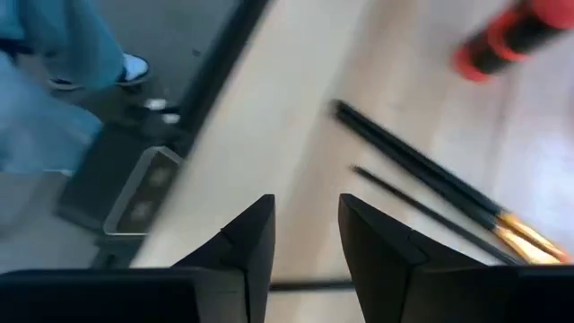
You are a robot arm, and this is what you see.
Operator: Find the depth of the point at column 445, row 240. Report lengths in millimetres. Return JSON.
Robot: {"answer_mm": 180}
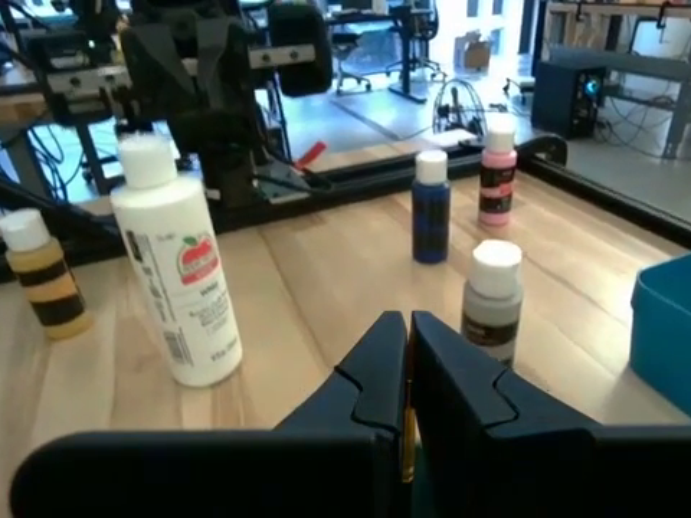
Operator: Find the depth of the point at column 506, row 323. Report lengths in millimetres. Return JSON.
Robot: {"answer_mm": 259}
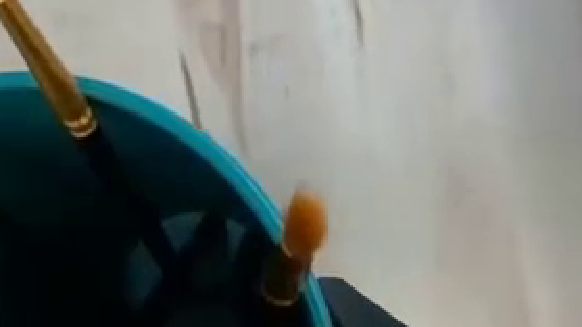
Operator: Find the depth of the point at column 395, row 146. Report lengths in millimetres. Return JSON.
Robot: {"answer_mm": 189}
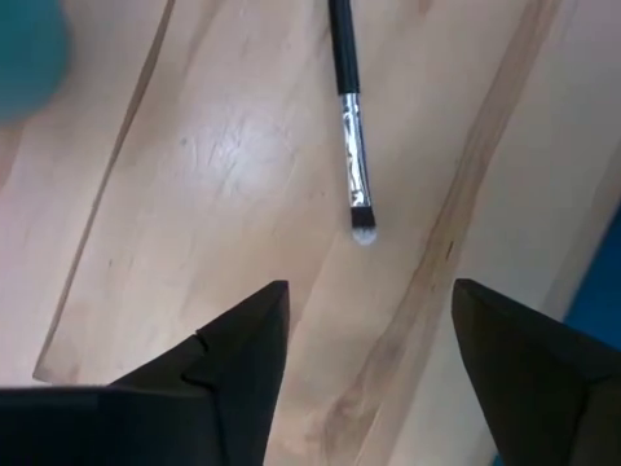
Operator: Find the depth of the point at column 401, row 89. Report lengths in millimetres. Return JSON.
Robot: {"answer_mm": 153}
